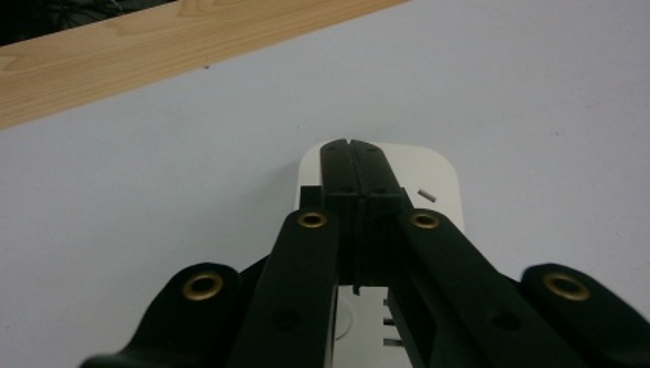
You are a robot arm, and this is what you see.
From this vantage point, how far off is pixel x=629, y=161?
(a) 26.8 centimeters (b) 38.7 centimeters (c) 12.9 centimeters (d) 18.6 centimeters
d

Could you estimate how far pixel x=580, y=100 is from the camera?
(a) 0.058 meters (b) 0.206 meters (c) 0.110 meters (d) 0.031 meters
b

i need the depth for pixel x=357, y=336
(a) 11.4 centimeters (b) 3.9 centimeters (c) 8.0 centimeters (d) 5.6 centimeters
a

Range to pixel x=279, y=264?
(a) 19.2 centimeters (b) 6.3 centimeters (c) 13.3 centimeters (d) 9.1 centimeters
b

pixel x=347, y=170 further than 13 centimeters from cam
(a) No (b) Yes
a

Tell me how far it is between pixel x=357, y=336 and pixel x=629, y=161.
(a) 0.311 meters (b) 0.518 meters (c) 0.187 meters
c

